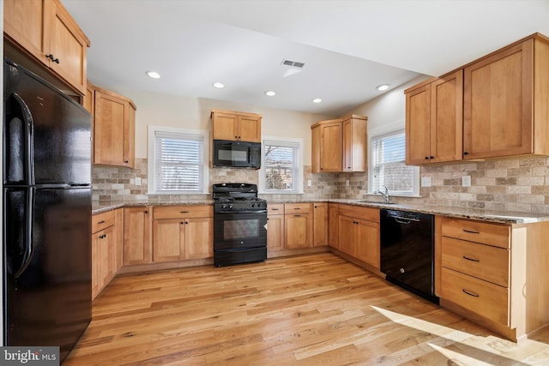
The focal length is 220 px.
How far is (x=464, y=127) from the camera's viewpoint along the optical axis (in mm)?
2166

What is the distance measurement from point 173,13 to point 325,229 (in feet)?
11.1

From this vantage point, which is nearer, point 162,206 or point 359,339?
point 359,339

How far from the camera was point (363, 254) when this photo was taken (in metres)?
2.98

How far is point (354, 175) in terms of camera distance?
4074 millimetres

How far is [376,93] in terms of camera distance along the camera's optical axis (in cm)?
342

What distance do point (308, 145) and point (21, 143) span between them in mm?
3777

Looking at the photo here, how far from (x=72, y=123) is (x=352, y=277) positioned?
10.0 feet

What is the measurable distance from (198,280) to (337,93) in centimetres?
326

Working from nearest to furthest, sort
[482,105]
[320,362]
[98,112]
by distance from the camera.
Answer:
[320,362] < [482,105] < [98,112]

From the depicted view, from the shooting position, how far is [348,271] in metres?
2.97

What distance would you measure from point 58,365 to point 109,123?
8.24 feet

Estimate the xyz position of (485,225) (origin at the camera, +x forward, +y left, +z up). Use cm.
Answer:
(170, -161, -32)

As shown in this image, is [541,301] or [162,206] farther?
[162,206]

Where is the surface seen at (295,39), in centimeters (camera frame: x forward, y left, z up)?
(182, -17, 117)

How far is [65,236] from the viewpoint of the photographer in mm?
1371

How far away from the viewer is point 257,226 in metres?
3.34

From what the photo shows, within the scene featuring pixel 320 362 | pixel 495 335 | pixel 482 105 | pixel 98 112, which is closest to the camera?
pixel 320 362

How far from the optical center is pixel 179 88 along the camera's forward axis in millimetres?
3283

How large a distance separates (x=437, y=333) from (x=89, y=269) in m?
2.69

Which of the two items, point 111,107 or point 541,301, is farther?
point 111,107

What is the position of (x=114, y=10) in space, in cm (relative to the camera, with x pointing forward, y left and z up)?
(180, 129, 139)

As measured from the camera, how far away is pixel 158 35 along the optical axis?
210cm
